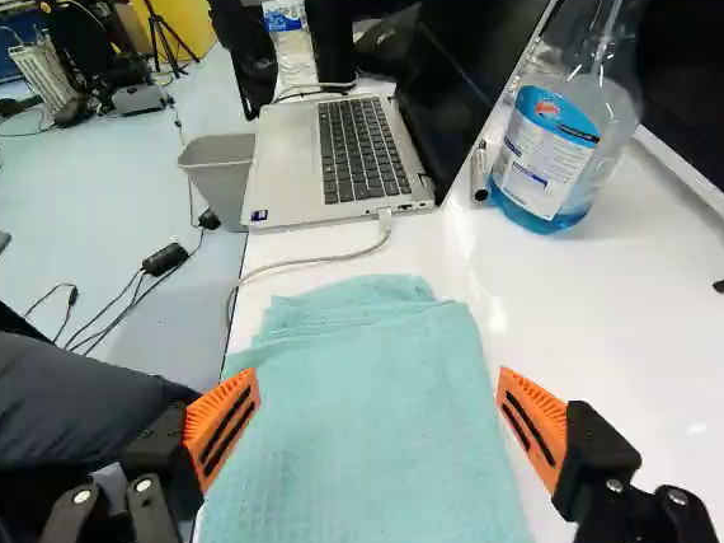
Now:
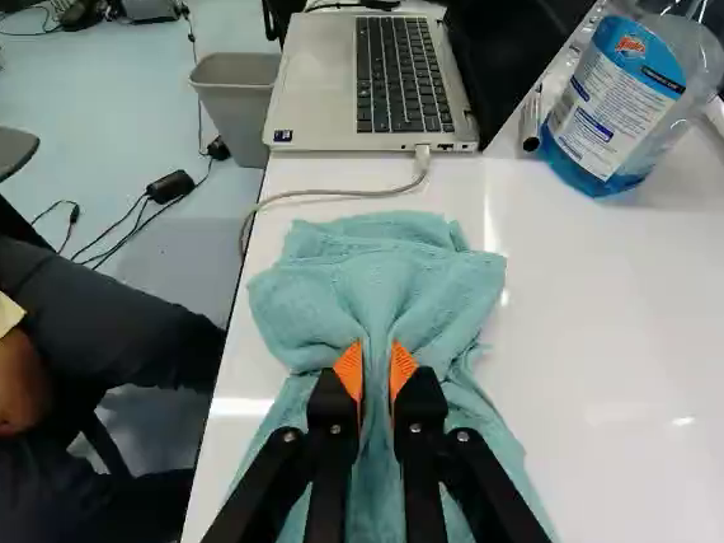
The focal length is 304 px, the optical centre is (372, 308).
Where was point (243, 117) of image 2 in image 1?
[229, 191]
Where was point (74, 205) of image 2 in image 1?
[72, 287]
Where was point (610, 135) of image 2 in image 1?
[545, 183]
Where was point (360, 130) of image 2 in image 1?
[327, 202]
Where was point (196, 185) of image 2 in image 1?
[189, 255]
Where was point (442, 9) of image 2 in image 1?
[392, 86]
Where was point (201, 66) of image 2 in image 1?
[188, 149]
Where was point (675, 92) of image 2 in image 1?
[591, 142]
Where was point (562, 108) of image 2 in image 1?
[501, 163]
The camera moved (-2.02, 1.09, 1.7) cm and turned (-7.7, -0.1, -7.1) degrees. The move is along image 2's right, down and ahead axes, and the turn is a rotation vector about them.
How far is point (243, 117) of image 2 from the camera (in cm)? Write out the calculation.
Same point in image 1: (229, 191)
Lens distortion: small
Without the rotation = (229, 191) rotated by (7.7, 0.1, 7.1) degrees = (239, 123)
Shift in y = 123 - 117 = 6 px, too small to triangulate
Estimated depth ≈ 120.7 cm
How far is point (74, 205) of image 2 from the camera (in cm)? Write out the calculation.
Same point in image 1: (72, 287)
Lens distortion: too large to triangulate
Estimated depth ≈ 133.2 cm
